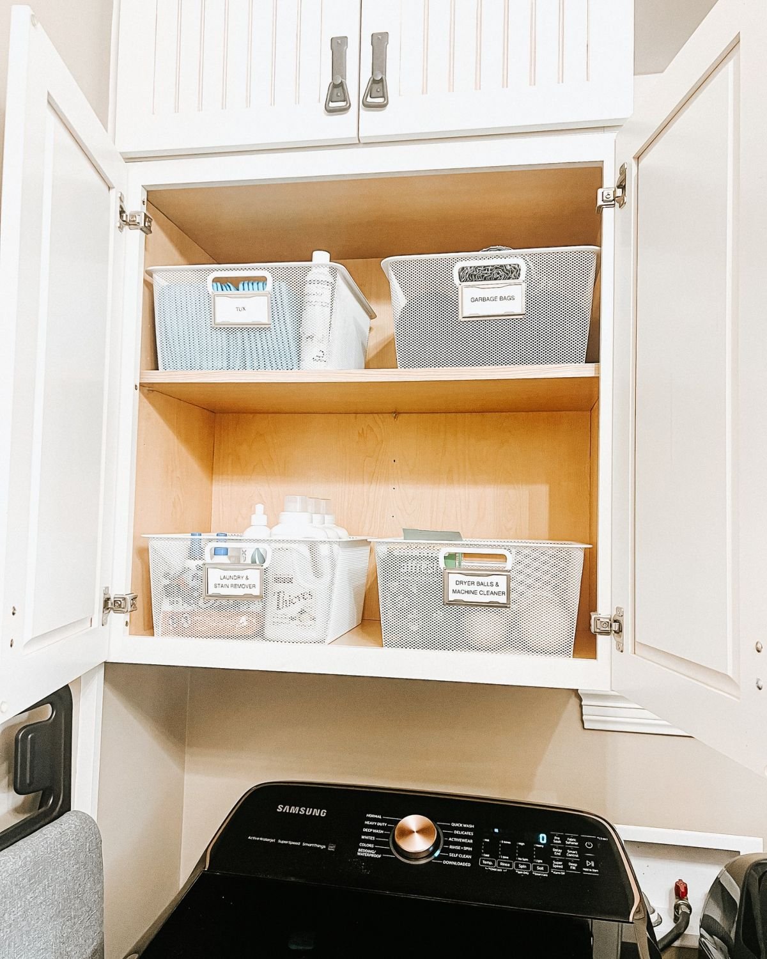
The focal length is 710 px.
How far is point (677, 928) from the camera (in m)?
1.15
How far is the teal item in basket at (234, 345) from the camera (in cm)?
104.1
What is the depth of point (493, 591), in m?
0.93
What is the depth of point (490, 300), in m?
0.97
